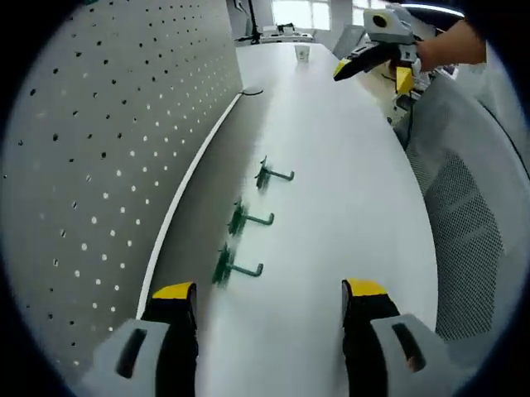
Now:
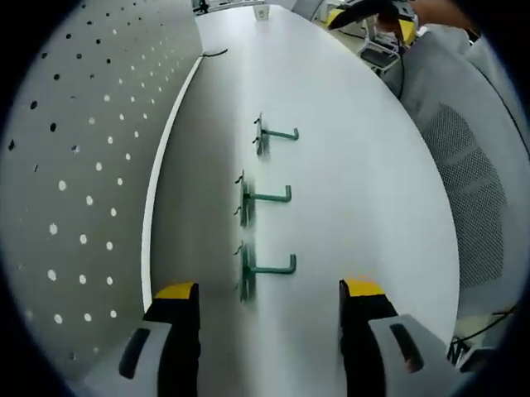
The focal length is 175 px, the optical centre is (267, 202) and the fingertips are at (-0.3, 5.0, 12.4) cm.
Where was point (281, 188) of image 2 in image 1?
[267, 215]
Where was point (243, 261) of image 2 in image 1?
[221, 257]
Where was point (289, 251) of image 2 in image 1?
[259, 260]
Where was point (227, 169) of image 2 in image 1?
[232, 192]
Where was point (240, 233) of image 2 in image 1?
[227, 238]
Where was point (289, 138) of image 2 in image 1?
[285, 178]
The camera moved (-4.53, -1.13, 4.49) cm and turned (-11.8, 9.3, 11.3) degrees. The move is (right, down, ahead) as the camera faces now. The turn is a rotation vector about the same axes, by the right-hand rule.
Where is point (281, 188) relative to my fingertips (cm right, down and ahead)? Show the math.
Match in image 1: (267, 215)
Lens distortion: small
Without the rotation = (267, 215) rotated by (11.8, -9.3, -11.3) degrees = (237, 181)
Shift in x = 237 − 281 = -44 px
Pixels from centre = 237 − 267 = -30 px
Depth = (focal length × move right − pixels from centre × move ahead) ÷ shift = (175 × (-4.53) − (-30) × 4.49) ÷ (-44) = (-792.75 − (-134.7)) ÷ (-44) = -658.05 ÷ (-44) = 15.0 cm
Right of the camera = (x − centre x) × depth ÷ focal length = (281 − 267) × 15.0 ÷ 175 = 1.2 cm
Down from the camera = (y − centre y) × depth ÷ focal length = (188 − 202) × 15.0 ÷ 175 = -1.2 cm
Offset = (right, down, depth) − fingertips = (1.2, -1.2, 15.0) − (-0.3, 5.0, 12.4) = (1.5, -6.2, 2.6) cm
Would the fingertips close on that exact spot? no
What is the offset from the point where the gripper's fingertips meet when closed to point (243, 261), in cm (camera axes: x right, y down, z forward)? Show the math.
Match in image 1: (221, 257)
Lens distortion: small
Without the rotation = (221, 257) rotated by (11.8, -9.3, -11.3) degrees = (201, 232)
Shift in x = 201 − 243 = -42 px
Pixels from centre = 201 − 267 = -66 px
Depth = (focal length × move right − pixels from centre × move ahead) ÷ shift = (175 × (-4.53) − (-66) × 4.49) ÷ (-42) = (-792.75 − (-296.34)) ÷ (-42) = -496.41 ÷ (-42) = 11.8 cm
Right of the camera = (x − centre x) × depth ÷ focal length = (243 − 267) × 11.8 ÷ 175 = -1.6 cm
Down from the camera = (y − centre y) × depth ÷ focal length = (261 − 202) × 11.8 ÷ 175 = 4.0 cm
Offset = (right, down, depth) − fingertips = (-1.6, 4.0, 11.8) − (-0.3, 5.0, 12.4) = (-1.3, -1.0, -0.6) cm
Would the fingertips close on that exact spot? yes
